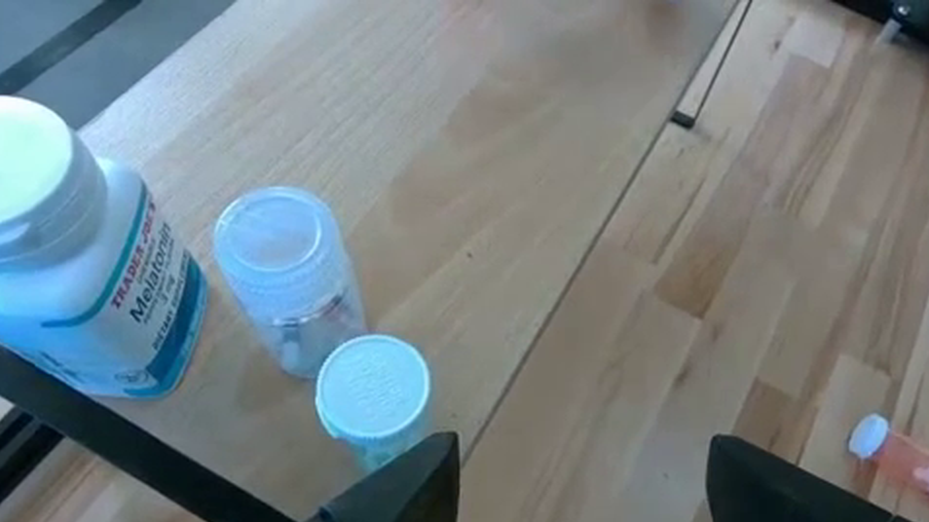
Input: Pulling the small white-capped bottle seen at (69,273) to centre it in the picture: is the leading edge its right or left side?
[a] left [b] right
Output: b
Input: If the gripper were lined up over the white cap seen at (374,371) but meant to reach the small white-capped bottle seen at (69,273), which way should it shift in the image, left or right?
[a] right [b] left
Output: b
